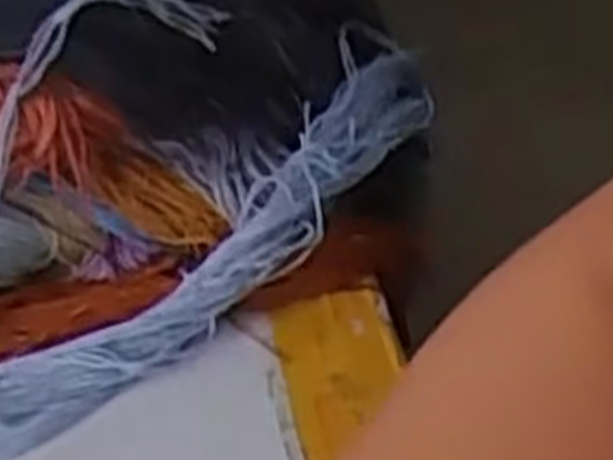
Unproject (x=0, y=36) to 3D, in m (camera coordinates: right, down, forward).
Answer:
(-0.106, -0.068, 0.457)

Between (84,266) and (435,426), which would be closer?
(435,426)

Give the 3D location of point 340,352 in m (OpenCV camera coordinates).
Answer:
(0.013, 0.046, 0.484)

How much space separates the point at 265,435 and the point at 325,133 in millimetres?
120

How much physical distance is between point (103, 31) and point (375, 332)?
149 mm

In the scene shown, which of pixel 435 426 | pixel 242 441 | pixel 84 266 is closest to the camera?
pixel 435 426

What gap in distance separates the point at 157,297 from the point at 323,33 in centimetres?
12.4

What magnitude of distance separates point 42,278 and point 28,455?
0.261 ft

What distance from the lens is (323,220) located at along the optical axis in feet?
1.61

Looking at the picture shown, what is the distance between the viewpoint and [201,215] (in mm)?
500

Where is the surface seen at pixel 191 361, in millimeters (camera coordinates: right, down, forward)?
(-42, 48, 481)

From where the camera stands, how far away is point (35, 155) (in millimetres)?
471

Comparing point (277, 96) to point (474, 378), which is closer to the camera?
point (474, 378)

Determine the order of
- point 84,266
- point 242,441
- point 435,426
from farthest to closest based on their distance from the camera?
point 84,266 → point 242,441 → point 435,426

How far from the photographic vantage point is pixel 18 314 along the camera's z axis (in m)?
0.50

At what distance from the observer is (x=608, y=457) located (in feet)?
1.06

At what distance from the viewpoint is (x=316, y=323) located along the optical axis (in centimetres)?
49.5

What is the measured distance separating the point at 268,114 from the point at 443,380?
0.20 metres

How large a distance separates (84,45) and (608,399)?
0.765 feet

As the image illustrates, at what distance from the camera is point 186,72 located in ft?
1.56

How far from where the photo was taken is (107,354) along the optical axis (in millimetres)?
478

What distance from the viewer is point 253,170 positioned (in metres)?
0.50
